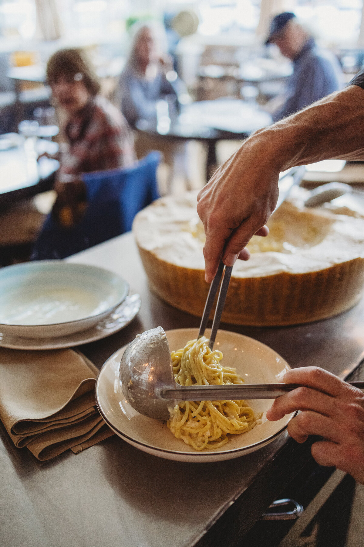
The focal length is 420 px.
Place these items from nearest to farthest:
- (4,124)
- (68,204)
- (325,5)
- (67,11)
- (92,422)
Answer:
(92,422) < (68,204) < (4,124) < (325,5) < (67,11)

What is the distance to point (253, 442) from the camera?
61 centimetres

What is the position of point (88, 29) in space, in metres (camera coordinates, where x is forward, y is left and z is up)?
(8.01, 1.79, 4.64)

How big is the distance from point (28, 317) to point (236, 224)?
526 millimetres

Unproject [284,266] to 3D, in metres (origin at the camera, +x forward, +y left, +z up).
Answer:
(0.93, -0.23, 0.01)

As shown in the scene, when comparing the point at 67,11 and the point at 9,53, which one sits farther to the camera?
the point at 67,11

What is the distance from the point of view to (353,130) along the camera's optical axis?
0.77 meters

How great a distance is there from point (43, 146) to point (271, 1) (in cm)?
604

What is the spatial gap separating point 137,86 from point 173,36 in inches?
140

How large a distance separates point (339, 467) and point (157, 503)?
0.25 meters

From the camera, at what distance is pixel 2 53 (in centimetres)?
637

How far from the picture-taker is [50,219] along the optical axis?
6.38ft

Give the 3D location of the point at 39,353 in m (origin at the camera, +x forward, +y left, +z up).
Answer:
(0.85, 0.29, -0.16)

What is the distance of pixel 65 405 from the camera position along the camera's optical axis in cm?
70

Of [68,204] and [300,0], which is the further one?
[300,0]

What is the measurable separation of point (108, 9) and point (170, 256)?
8499 mm

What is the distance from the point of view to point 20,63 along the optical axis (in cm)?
621

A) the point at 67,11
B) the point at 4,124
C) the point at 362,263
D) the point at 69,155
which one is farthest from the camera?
the point at 67,11

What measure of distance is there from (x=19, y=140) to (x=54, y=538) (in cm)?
279

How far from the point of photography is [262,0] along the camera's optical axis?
690 cm

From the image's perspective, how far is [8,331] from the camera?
0.81 meters

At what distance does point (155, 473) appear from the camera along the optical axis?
24.7 inches

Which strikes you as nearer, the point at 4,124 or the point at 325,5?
the point at 4,124
